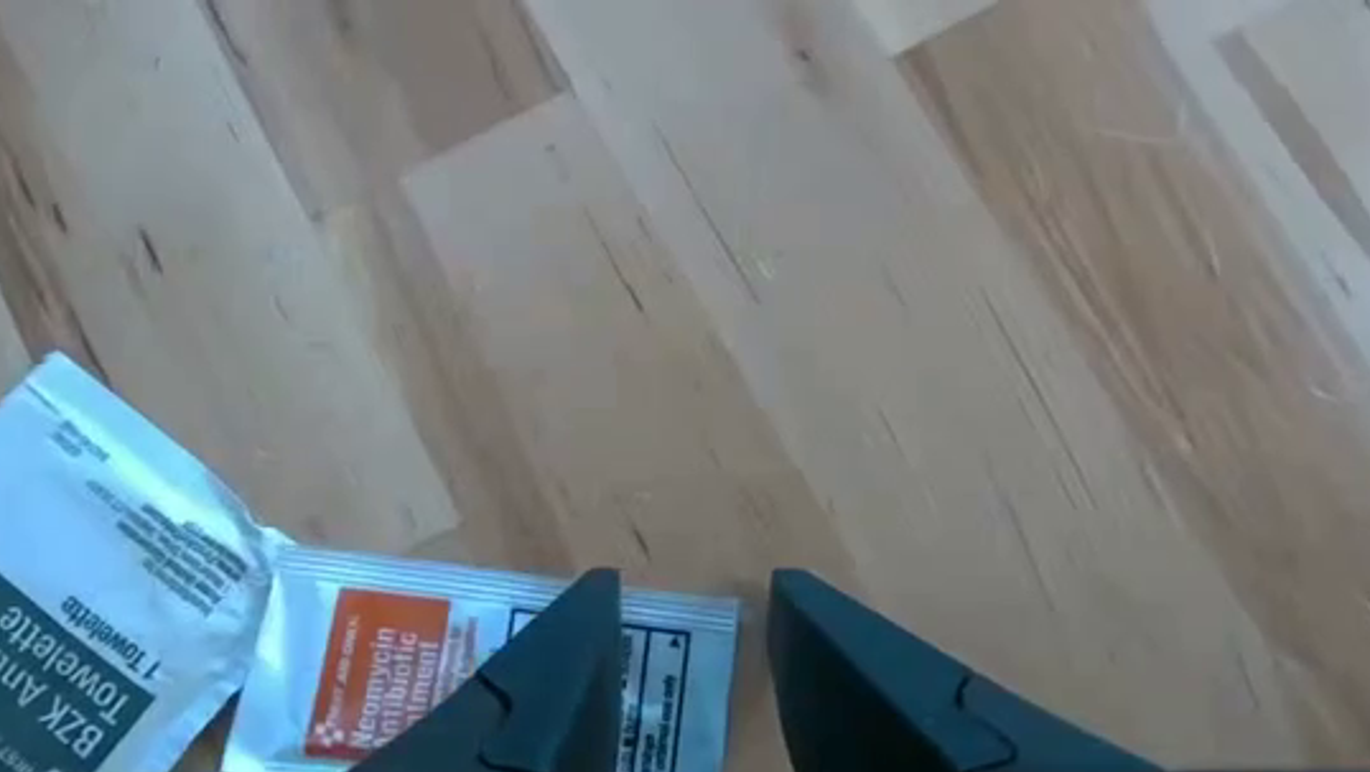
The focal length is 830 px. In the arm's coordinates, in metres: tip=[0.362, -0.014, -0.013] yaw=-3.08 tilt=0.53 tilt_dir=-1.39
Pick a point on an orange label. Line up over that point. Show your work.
Orange label: at (380, 673)
Where the gripper would land: (706, 601)
Error right in the picture: about -0.041 m
Error up in the picture: about -0.009 m
Picture right, in the arm's axes = (cos(yaw), sin(yaw)) = (cos(-3.08), sin(-3.08)) = (-0.998, -0.062)
Picture up, in the arm's axes = (-sin(yaw), cos(yaw)) = (0.062, -0.998)
Move = error right * picture right + error up * picture up = -0.041 * (-0.998, -0.062) + (-0.009) * (0.062, -0.998) = (0.040, 0.012) m
New position = tip + move = (0.362, -0.014) + (0.040, 0.012) = (0.402, -0.002) m
Distance to move = sqrt(0.040^2 + 0.012^2) = 0.042 m
Lined up before the move (within 0.02 m)? 0.042 >= 0.02, so no
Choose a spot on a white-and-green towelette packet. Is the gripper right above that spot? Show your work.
White-and-green towelette packet: at (39, 612)
Where the gripper would land: (706, 601)
Error right in the picture: about -0.083 m
Error up in the picture: about -0.002 m
Picture right, in the arm's axes = (cos(yaw), sin(yaw)) = (cos(-3.08), sin(-3.08)) = (-0.998, -0.062)
Picture up, in the arm's axes = (-sin(yaw), cos(yaw)) = (0.062, -0.998)
Move = error right * picture right + error up * picture up = -0.083 * (-0.998, -0.062) + (-0.002) * (0.062, -0.998) = (0.083, 0.007) m
New position = tip + move = (0.362, -0.014) + (0.083, 0.007) = (0.445, -0.007) m
Distance to move = sqrt(0.083^2 + 0.007^2) = 0.083 m
Lined up (within 0.02 m)? 0.083 >= 0.02, so no
